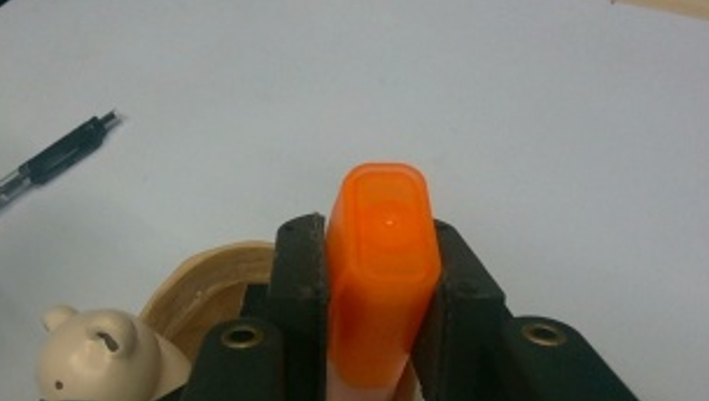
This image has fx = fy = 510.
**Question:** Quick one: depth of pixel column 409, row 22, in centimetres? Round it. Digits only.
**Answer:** 31

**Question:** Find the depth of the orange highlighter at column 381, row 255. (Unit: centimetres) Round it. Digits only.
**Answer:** 8

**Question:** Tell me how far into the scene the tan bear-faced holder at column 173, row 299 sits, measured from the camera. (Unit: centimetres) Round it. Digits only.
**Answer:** 13

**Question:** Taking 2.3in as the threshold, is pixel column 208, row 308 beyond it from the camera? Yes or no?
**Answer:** Yes

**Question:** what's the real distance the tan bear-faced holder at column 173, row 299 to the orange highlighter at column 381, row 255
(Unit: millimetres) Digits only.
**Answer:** 78

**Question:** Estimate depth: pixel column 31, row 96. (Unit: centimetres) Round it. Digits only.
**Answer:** 32

